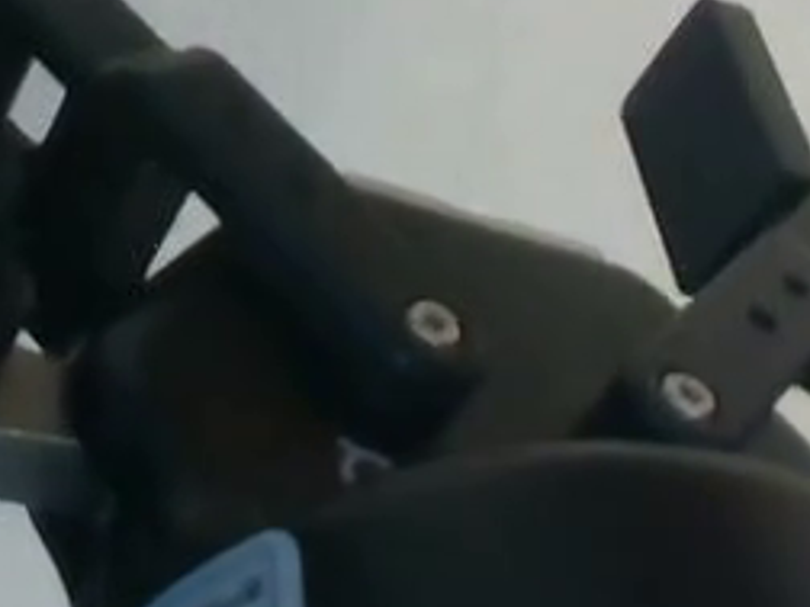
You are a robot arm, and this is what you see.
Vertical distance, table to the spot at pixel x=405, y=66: 0.0cm
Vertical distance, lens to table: 35.0cm
